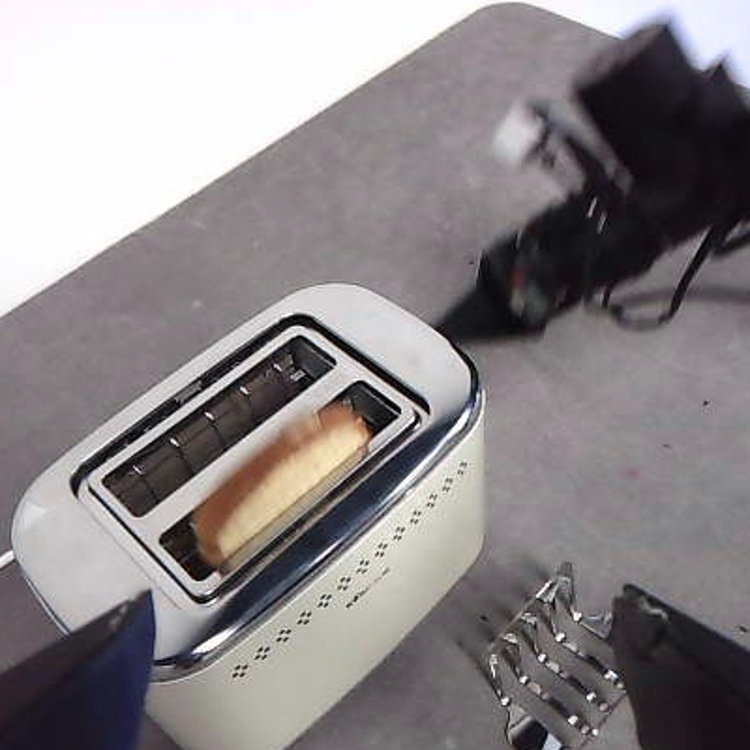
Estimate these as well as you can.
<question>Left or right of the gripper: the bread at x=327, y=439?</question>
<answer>Left.</answer>
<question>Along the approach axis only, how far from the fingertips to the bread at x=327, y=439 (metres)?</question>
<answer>Around 0.294 m.</answer>
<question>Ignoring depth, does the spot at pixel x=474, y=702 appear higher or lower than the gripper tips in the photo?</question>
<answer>Lower.</answer>
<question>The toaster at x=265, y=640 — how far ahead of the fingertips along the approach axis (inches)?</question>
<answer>Around 9.6 in.</answer>
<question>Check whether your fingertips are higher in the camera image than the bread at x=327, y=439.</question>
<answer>No.</answer>
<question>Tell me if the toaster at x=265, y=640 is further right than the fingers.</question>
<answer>No.</answer>
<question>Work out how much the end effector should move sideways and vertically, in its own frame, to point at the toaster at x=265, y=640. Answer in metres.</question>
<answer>Left by 0.059 m, down by 0.164 m.</answer>
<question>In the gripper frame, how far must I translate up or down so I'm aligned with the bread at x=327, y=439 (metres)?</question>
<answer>Down by 0.078 m.</answer>
